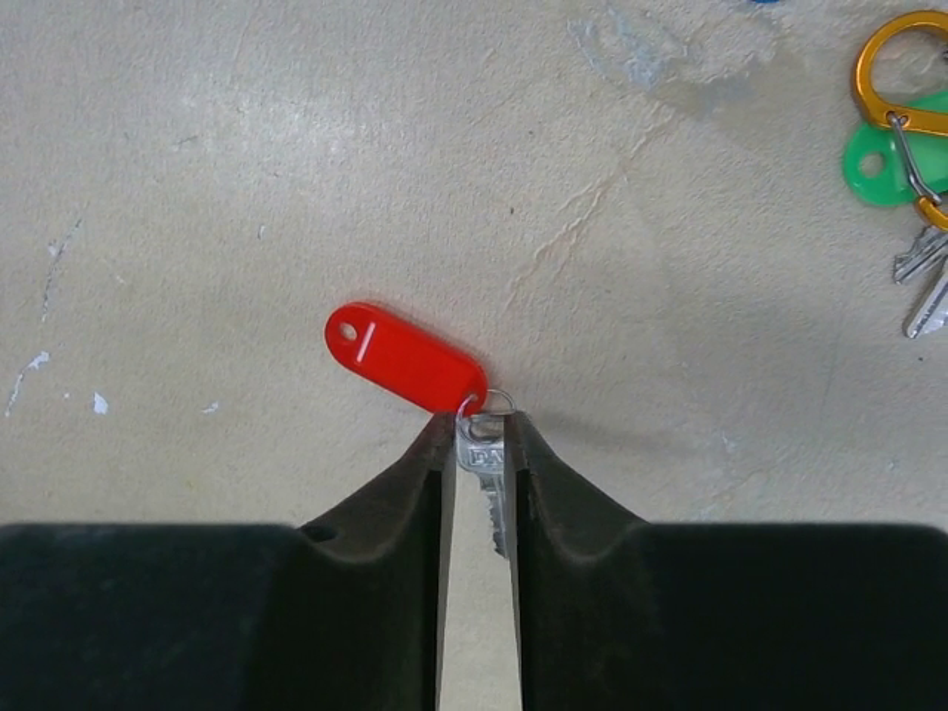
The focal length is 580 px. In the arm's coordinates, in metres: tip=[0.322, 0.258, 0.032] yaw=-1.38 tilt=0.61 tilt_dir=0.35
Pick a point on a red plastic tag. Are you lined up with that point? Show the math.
Red plastic tag: pixel (403, 359)
Going straight down, the gripper lands at: (485, 405)
Error right in the picture: about -0.023 m
Error up in the picture: about 0.013 m
Picture right, in the arm's axes = (cos(yaw), sin(yaw)) = (cos(-1.38), sin(-1.38)) = (0.190, -0.982)
Picture up, in the arm's axes = (-sin(yaw), cos(yaw)) = (0.982, 0.190)
Move = error right * picture right + error up * picture up = -0.023 * (0.190, -0.982) + 0.013 * (0.982, 0.190) = (0.008, 0.025) m
Target = tip + move = (0.322, 0.258) + (0.008, 0.025) = (0.330, 0.283) m
Distance to move = sqrt(0.008^2 + 0.025^2) = 0.026 m
Lined up (within 0.02 m)? 0.026 >= 0.02, so no
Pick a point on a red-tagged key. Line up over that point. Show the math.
Red-tagged key: pixel (483, 462)
Going straight down, the gripper lands at: (485, 405)
Error right in the picture: about -0.001 m
Error up in the picture: about -0.016 m
Picture right, in the arm's axes = (cos(yaw), sin(yaw)) = (cos(-1.38), sin(-1.38)) = (0.190, -0.982)
Picture up, in the arm's axes = (-sin(yaw), cos(yaw)) = (0.982, 0.190)
Move = error right * picture right + error up * picture up = -0.001 * (0.190, -0.982) + (-0.016) * (0.982, 0.190) = (-0.016, -0.002) m
Target = tip + move = (0.322, 0.258) + (-0.016, -0.002) = (0.306, 0.256) m
Distance to move = sqrt((-0.016)^2 + (-0.002)^2) = 0.016 m
Lined up before the move (within 0.02 m)? 0.016 < 0.02, so yes
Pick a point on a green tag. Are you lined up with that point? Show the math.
Green tag: pixel (883, 157)
Going straight down, the gripper lands at: (485, 405)
Error right in the picture: about 0.095 m
Error up in the picture: about 0.064 m
Picture right, in the arm's axes = (cos(yaw), sin(yaw)) = (cos(-1.38), sin(-1.38)) = (0.190, -0.982)
Picture up, in the arm's axes = (-sin(yaw), cos(yaw)) = (0.982, 0.190)
Move = error right * picture right + error up * picture up = 0.095 * (0.190, -0.982) + 0.064 * (0.982, 0.190) = (0.081, -0.081) m
Target = tip + move = (0.322, 0.258) + (0.081, -0.081) = (0.403, 0.177) m
Distance to move = sqrt(0.081^2 + (-0.081)^2) = 0.115 m
Lined up (within 0.02 m)? 0.115 >= 0.02, so no
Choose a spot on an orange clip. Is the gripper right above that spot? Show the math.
Orange clip: pixel (889, 67)
Going straight down, the gripper lands at: (485, 405)
Error right in the picture: about 0.093 m
Error up in the picture: about 0.084 m
Picture right, in the arm's axes = (cos(yaw), sin(yaw)) = (cos(-1.38), sin(-1.38)) = (0.190, -0.982)
Picture up, in the arm's axes = (-sin(yaw), cos(yaw)) = (0.982, 0.190)
Move = error right * picture right + error up * picture up = 0.093 * (0.190, -0.982) + 0.084 * (0.982, 0.190) = (0.100, -0.075) m
Target = tip + move = (0.322, 0.258) + (0.100, -0.075) = (0.422, 0.183) m
Distance to move = sqrt(0.100^2 + (-0.075)^2) = 0.125 m
Lined up (within 0.02 m)? 0.125 >= 0.02, so no
